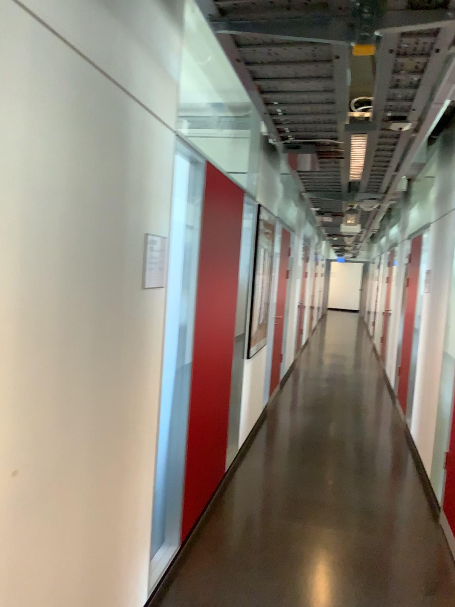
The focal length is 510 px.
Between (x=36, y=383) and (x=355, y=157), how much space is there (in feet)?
8.15

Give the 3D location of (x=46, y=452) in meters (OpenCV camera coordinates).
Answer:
(-0.49, 0.40, 1.39)

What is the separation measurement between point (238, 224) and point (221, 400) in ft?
3.89

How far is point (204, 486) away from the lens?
3174mm

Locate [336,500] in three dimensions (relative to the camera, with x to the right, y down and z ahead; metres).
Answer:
(0.76, 1.37, 3.58)

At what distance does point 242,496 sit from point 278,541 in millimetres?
602

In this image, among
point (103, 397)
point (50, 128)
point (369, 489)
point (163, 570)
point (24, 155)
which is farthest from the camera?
point (369, 489)

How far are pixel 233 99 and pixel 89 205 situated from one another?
119 inches

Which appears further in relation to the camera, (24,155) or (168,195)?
(168,195)

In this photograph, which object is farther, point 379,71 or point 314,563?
point 314,563

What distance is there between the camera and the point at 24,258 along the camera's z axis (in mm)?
1213

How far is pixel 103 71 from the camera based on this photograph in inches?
59.2

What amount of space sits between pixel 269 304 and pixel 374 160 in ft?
6.36

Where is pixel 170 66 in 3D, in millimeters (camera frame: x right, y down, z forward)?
(-223, -934, 2005)

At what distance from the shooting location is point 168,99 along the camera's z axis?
2.03 metres

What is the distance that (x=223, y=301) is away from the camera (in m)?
3.32

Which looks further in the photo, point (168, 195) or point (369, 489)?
point (369, 489)

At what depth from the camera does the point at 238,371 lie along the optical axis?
12.7 ft

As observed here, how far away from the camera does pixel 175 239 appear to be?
95.5 inches

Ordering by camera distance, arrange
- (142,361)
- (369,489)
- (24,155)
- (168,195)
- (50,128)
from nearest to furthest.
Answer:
(24,155) → (50,128) → (142,361) → (168,195) → (369,489)

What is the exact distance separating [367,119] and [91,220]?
147 cm

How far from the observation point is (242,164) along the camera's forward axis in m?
3.99

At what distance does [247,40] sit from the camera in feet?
5.19
